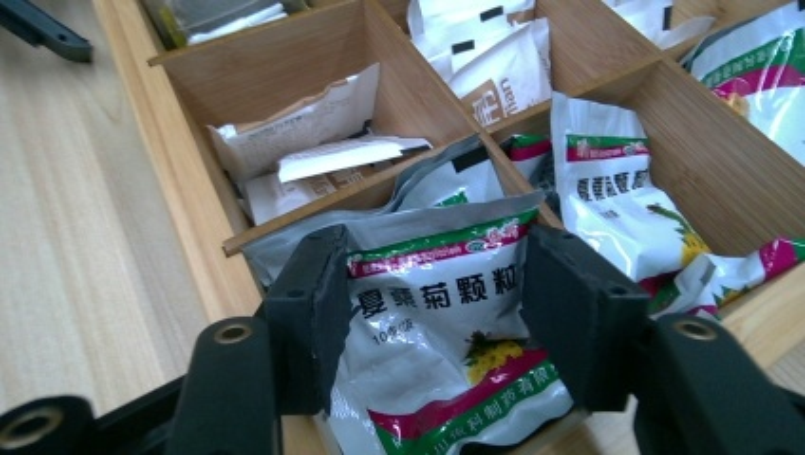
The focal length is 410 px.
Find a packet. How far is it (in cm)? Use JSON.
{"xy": [621, 213], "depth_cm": 11.9}
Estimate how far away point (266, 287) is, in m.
0.096
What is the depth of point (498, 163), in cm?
10.7
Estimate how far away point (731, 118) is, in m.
0.117
